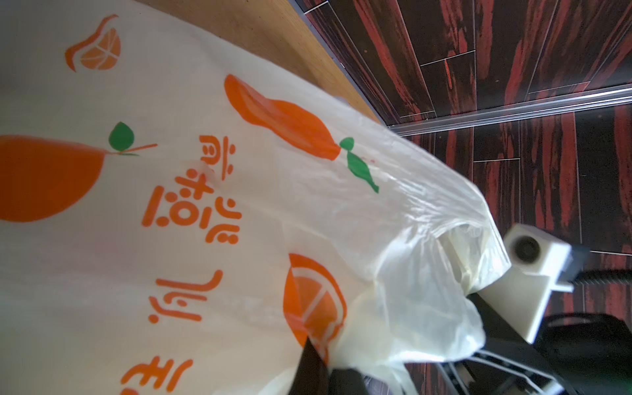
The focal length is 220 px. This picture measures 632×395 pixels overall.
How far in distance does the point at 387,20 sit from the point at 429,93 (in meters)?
0.26

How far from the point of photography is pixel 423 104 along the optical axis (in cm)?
67.4

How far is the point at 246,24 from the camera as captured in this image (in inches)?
12.40

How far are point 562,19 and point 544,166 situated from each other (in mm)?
346

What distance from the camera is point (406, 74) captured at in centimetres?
55.7

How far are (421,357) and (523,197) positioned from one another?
0.72 metres

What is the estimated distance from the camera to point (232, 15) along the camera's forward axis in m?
0.30

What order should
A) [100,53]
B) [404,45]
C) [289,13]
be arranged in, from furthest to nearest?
[404,45] > [289,13] > [100,53]

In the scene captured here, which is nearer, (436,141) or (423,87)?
(423,87)

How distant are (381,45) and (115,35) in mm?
483

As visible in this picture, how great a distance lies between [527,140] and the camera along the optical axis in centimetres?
62.6

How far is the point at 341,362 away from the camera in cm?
6.9

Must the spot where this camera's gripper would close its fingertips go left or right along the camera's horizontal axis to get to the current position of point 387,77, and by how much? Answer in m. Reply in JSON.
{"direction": "right", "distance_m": 0.162}

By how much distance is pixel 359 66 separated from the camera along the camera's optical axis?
554 millimetres

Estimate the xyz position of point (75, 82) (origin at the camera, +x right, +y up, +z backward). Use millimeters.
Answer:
(-141, 63, -125)

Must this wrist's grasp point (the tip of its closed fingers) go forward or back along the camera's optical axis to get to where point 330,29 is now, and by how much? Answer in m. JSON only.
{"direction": "forward", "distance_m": 0.367}

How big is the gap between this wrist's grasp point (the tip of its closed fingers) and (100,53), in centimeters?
19.1

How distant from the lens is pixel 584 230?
0.53 meters

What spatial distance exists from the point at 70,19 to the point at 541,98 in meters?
0.88

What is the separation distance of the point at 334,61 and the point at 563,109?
61.7cm

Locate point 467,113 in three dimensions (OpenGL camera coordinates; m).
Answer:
(0.442, 0.256, -0.691)

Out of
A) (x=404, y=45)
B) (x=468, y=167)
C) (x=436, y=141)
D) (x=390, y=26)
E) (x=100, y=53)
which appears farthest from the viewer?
(x=436, y=141)

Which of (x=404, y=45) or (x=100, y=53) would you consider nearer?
(x=100, y=53)

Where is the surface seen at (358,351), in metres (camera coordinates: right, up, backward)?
(0.010, -0.045, -0.071)

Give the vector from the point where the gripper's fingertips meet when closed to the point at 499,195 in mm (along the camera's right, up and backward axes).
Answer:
(498, 68, -544)

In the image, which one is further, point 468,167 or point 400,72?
point 468,167

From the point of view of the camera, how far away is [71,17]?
128mm
